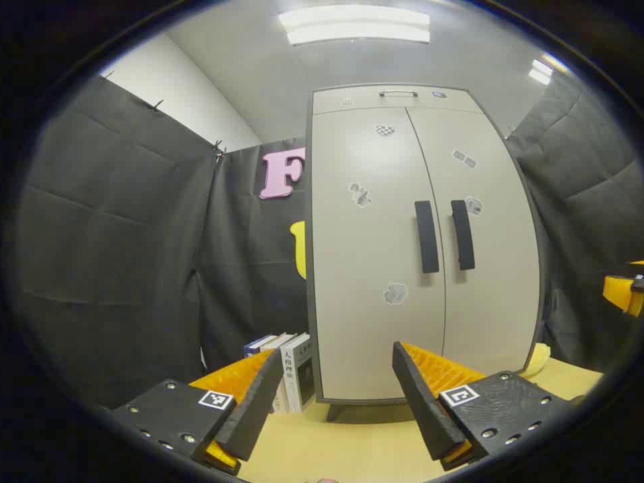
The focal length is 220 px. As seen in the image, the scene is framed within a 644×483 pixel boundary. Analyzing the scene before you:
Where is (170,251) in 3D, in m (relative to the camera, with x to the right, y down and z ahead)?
(-0.565, 0.038, 0.656)

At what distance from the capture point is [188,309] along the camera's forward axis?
68.3 cm

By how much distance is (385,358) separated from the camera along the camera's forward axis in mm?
219

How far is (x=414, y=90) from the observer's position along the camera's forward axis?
0.966 feet

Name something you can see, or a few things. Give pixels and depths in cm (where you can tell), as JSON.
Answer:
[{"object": "shoe cabinet", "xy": [421, 248], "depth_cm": 21.9}, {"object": "table", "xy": [341, 449]}]

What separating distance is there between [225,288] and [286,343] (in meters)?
0.53

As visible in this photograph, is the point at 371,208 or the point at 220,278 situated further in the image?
the point at 220,278

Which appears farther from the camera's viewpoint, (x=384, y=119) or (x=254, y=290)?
(x=254, y=290)

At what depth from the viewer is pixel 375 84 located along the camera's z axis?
12.51 inches

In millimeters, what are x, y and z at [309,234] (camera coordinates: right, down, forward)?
(-16, -11, 281)

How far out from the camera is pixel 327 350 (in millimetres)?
242

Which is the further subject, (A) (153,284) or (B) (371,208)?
(A) (153,284)

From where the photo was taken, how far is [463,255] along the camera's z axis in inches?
8.13

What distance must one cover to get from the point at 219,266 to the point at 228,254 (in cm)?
6.6

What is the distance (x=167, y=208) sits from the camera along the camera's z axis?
2.127 feet

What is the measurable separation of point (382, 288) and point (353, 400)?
190 millimetres

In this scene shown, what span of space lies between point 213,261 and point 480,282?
84.5 centimetres

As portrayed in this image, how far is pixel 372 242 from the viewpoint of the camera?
0.837ft
